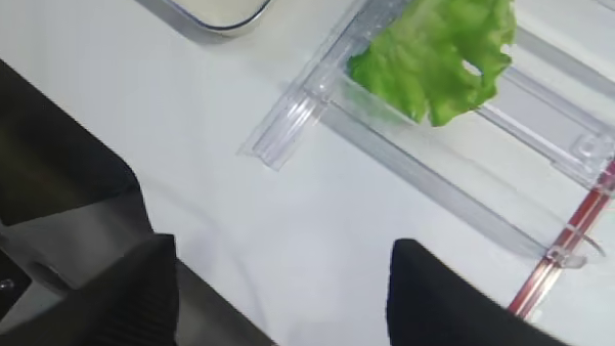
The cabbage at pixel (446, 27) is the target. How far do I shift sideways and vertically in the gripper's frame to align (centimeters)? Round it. You'd move 8 cm to the right and 4 cm up.
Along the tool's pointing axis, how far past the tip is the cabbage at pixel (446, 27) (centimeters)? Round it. 14 cm.
